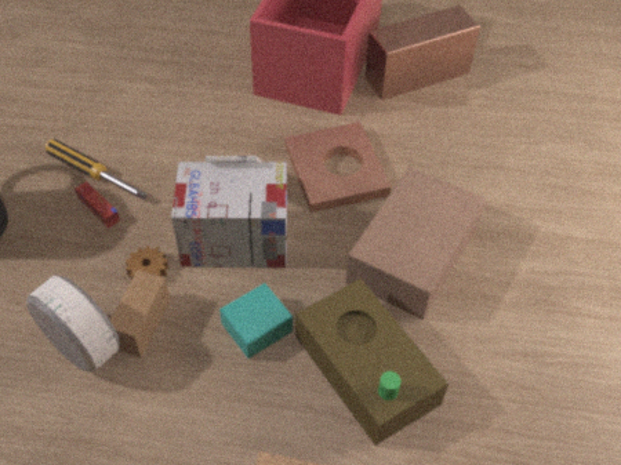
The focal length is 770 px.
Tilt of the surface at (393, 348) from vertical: 90 deg
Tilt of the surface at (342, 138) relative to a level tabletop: 1 deg
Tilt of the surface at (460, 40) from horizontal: 89 deg
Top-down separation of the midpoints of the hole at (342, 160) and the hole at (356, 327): 216 millimeters
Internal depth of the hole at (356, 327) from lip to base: 7 millimeters
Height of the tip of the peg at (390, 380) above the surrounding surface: 20 millimeters
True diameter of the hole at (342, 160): 42 millimeters
